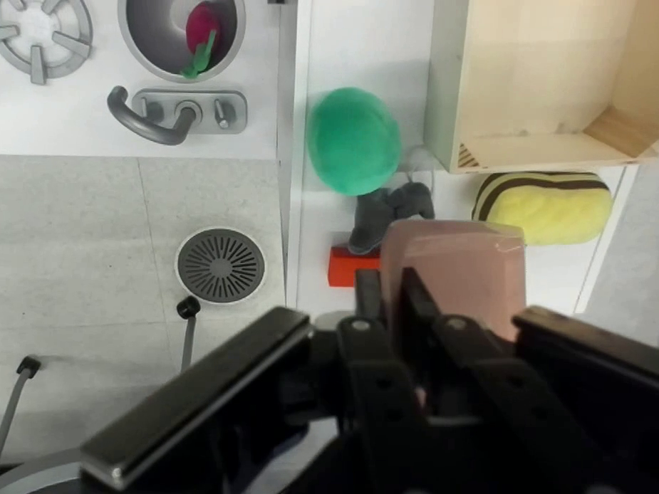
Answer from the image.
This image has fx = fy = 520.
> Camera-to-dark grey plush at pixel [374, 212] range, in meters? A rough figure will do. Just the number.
0.38
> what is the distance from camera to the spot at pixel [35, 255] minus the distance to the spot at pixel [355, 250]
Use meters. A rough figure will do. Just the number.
0.95
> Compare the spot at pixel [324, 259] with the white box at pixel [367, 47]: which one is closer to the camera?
white box at pixel [367, 47]
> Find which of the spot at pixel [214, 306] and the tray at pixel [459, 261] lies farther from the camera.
spot at pixel [214, 306]
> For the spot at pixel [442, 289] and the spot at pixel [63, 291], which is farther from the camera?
spot at pixel [63, 291]
